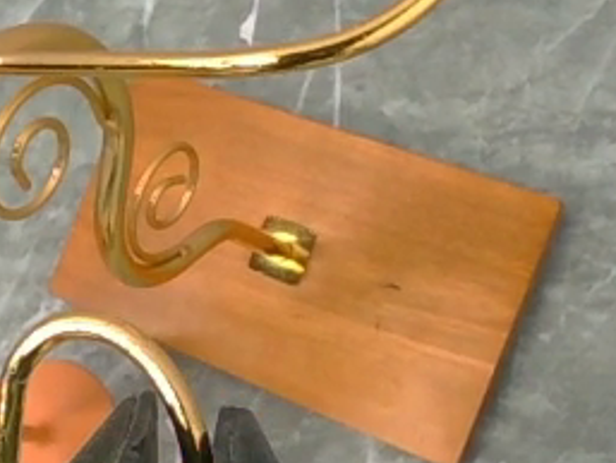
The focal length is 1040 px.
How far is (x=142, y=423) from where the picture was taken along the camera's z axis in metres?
0.132

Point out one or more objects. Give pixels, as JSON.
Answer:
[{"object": "gold hook", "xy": [92, 329]}]

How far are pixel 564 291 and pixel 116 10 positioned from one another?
271 millimetres

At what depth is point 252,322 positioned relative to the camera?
469 millimetres

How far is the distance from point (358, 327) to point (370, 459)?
59 millimetres

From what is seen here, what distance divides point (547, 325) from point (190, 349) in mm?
158

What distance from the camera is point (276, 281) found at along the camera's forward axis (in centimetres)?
47.0

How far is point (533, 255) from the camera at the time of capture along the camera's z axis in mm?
443

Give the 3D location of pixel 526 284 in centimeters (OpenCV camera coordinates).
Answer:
(9.0, 2.3, 44.2)

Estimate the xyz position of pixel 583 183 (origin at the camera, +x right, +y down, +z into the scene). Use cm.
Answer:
(11.8, -2.0, 46.3)

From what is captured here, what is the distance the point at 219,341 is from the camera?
0.471 metres

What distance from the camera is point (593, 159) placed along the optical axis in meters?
0.464

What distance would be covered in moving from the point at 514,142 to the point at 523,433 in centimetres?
12.8

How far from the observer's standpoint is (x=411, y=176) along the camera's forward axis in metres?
0.465

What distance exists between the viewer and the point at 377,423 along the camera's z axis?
1.462ft
